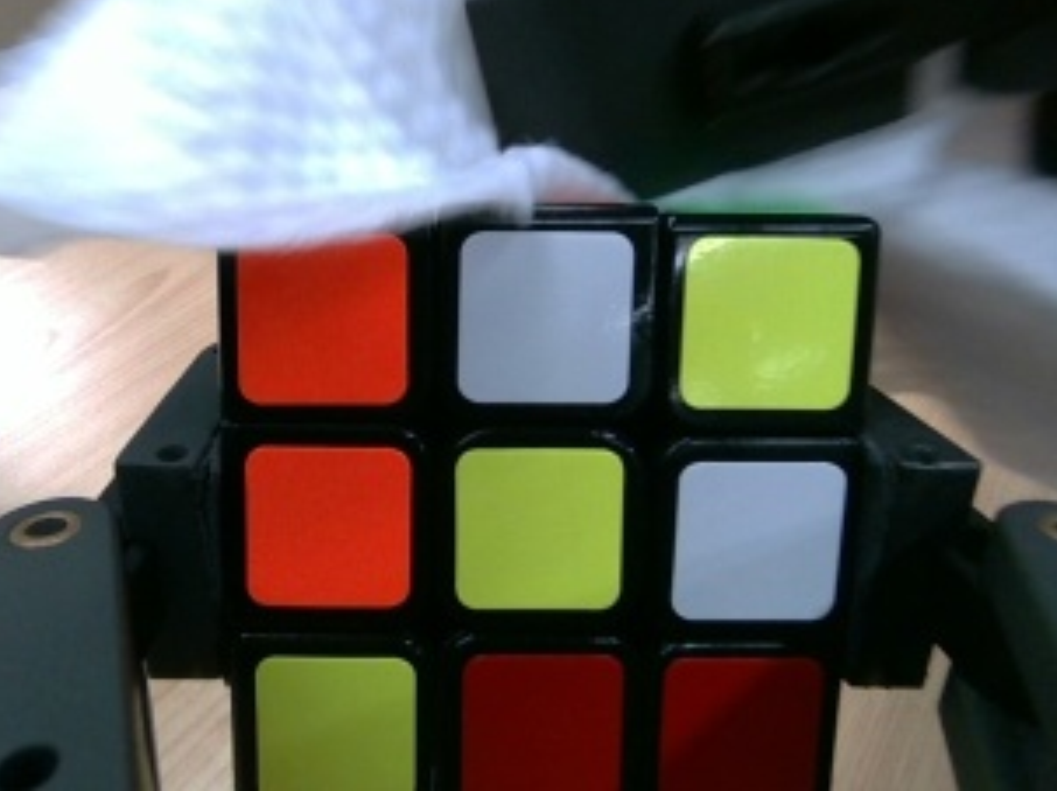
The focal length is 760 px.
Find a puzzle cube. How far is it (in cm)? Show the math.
Position in the image: (544, 491)
Opposite edges: (222, 498), (862, 498)
Apparent size = 862 - 222 = 640 px
True size ≈ 6.2 cm
Depth = focal length * true size / apparent size = 760 * 6.2 / 640 = 7.4 cm
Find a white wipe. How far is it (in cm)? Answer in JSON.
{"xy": [264, 99], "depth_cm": 7.8}
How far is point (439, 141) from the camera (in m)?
0.076
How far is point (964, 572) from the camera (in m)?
0.069
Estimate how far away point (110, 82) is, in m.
0.076
